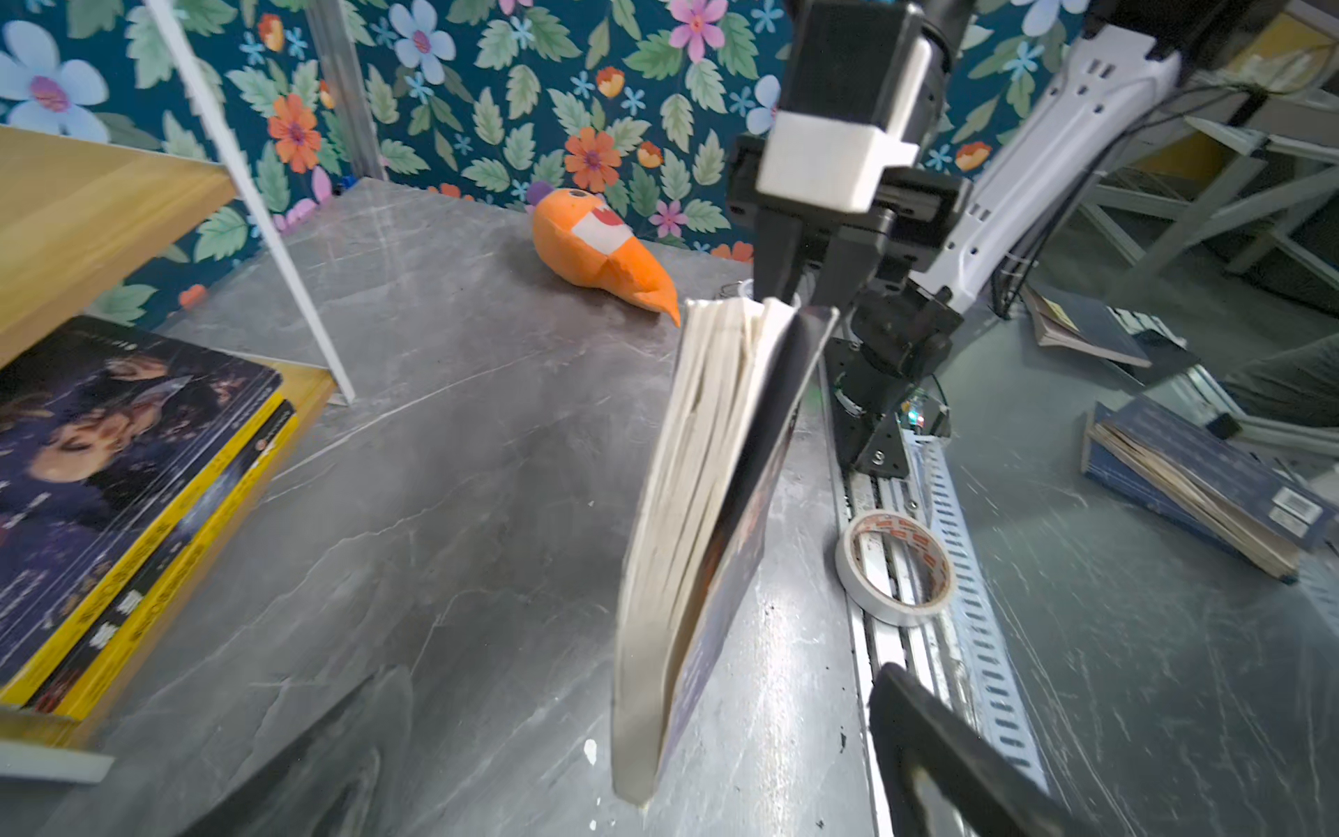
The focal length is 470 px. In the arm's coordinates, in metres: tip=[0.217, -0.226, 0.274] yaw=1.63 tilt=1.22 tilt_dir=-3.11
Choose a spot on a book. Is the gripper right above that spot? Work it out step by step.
Book: pixel (750, 347)
Where the gripper would land: (620, 760)
Gap right in the picture ≈ 0.027 m
Gap up in the picture ≈ 0.068 m
Picture right, in the arm's axes = (cos(yaw), sin(yaw)) = (cos(1.63), sin(1.63)) = (-0.059, 0.998)
Picture up, in the arm's axes = (-sin(yaw), cos(yaw)) = (-0.998, -0.059)
Move = gap right * picture right + gap up * picture up = 0.027 * (-0.059, 0.998) + 0.068 * (-0.998, -0.059) = (-0.069, 0.023) m
New position = tip + move = (0.217, -0.226) + (-0.069, 0.023) = (0.148, -0.203) m
Distance to move = sqrt((-0.069)^2 + 0.023^2) = 0.073 m
Lined up (within 0.02 m)? 0.073 >= 0.02, so no
